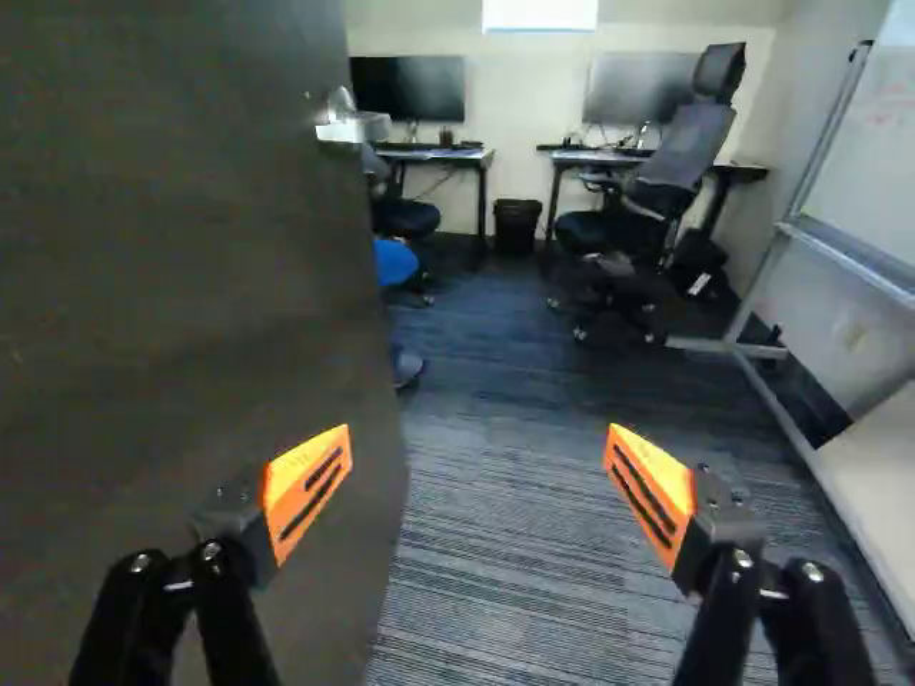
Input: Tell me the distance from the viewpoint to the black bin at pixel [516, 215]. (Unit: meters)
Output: 2.57
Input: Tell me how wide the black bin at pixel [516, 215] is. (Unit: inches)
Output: 12
